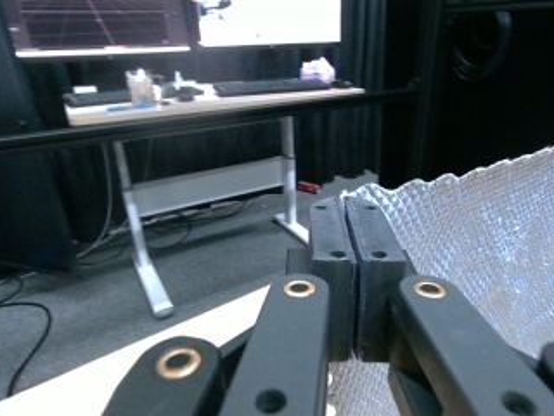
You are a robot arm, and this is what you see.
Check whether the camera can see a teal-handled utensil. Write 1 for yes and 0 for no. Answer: 0
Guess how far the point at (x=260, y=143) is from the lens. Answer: The depth is 2.06 m.
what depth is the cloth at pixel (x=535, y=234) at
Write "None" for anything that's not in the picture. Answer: Somewhere near 0.17 m.
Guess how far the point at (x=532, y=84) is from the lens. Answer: It's roughly 0.99 m from the lens.
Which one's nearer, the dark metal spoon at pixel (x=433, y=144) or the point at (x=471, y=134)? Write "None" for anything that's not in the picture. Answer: None
